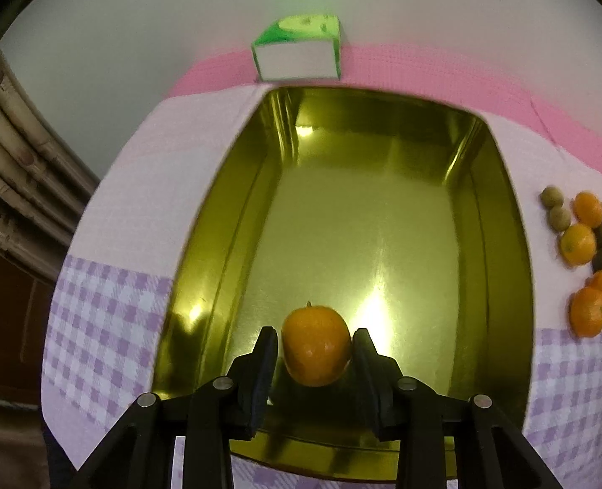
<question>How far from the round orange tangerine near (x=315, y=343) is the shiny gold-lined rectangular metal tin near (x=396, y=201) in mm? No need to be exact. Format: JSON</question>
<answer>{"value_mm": 118}</answer>
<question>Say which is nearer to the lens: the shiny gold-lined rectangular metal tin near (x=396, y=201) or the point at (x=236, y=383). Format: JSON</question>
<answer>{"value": "point at (x=236, y=383)"}</answer>
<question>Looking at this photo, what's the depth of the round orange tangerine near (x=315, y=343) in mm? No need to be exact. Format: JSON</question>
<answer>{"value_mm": 103}</answer>
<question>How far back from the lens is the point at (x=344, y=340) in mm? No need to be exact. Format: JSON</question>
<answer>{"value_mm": 108}</answer>
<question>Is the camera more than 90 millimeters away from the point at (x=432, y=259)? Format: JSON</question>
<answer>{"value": true}</answer>
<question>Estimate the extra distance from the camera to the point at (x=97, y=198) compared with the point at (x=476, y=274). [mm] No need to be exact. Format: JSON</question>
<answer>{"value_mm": 80}</answer>
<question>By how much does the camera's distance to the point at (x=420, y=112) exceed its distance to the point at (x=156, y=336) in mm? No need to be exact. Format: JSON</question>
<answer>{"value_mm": 23}</answer>
